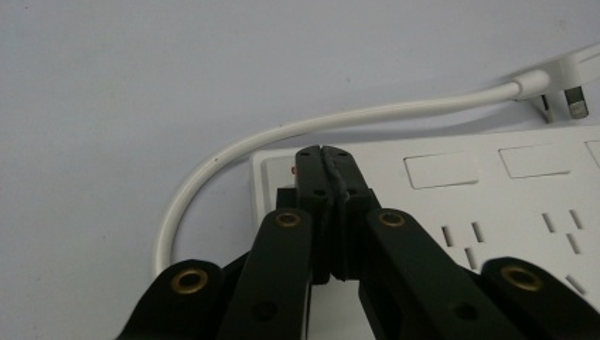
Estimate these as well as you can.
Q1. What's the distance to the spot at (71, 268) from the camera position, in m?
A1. Approx. 0.123 m

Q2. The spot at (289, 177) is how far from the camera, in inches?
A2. Approx. 4.6 in

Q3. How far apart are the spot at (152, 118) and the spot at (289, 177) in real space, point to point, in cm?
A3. Approx. 8.3 cm

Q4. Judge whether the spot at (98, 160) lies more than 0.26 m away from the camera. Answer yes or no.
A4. No

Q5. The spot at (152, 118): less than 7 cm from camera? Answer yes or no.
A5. No

